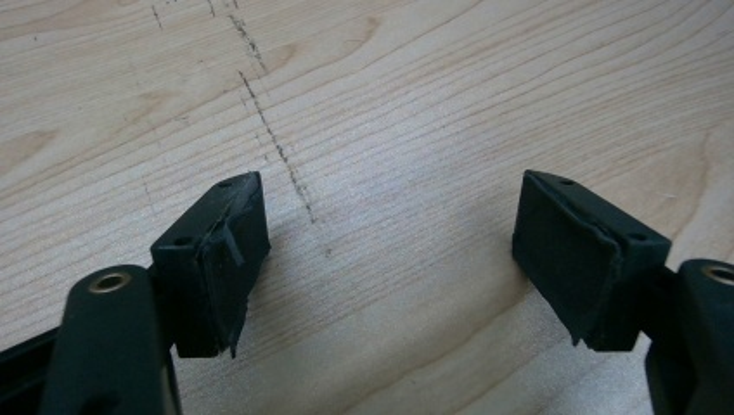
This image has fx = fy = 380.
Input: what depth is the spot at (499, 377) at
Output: 97mm
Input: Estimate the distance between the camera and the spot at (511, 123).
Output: 131mm
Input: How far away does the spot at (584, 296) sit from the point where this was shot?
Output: 73mm
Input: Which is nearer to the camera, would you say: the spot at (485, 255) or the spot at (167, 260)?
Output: The spot at (167, 260)
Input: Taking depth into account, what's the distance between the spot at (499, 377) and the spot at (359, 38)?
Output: 127mm
